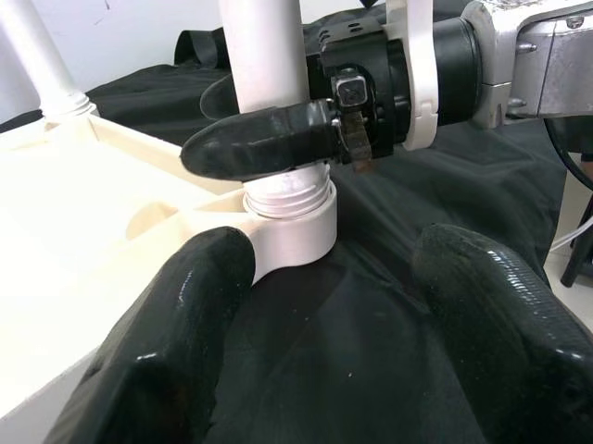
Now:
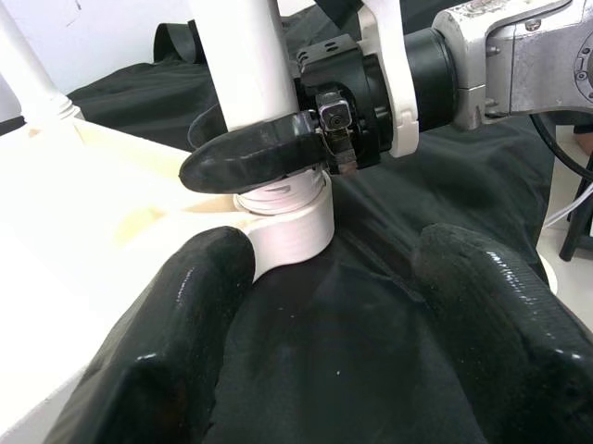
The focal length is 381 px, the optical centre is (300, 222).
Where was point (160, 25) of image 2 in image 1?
[183, 32]
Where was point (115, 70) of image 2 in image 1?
[136, 70]
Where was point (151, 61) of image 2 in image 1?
[172, 63]
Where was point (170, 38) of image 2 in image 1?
[192, 44]
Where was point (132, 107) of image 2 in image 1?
[149, 107]
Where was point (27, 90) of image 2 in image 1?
[48, 83]
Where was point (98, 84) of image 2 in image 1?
[118, 84]
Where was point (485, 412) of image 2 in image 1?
on the gripper
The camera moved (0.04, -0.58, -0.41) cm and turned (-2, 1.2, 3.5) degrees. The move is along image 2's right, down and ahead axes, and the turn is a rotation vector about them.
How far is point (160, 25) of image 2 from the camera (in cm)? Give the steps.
Same point in image 1: (183, 32)
Lens distortion: small
With the camera's turn undone = (183, 32) rotated by (2, -1.2, -3.5) degrees = (160, 22)
Parallax in y = 22 − 25 = -3 px, too small to triangulate
Depth by eye ≈ 57.5 cm
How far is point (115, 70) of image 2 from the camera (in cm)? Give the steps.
Same point in image 1: (136, 70)
Lens distortion: small
With the camera's turn undone = (136, 70) rotated by (2, -1.2, -3.5) degrees = (114, 64)
Parallax in y = 64 − 70 = -6 px, too small to triangulate
Depth by eye ≈ 57.8 cm
